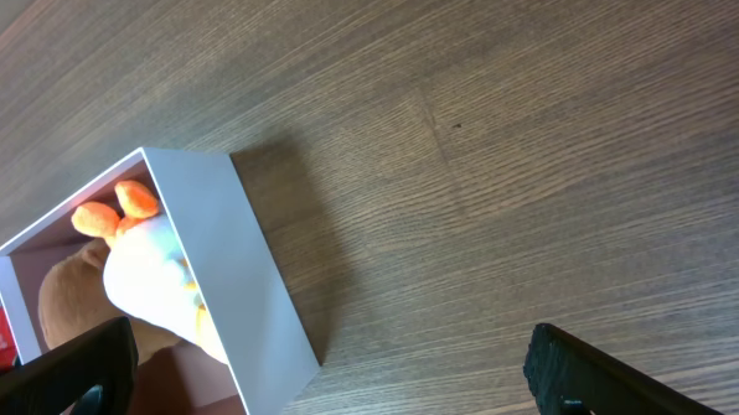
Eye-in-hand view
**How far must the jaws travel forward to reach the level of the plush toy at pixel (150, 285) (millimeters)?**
158 millimeters

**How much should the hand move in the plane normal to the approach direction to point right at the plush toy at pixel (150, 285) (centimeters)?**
13 centimeters left and 11 centimeters down

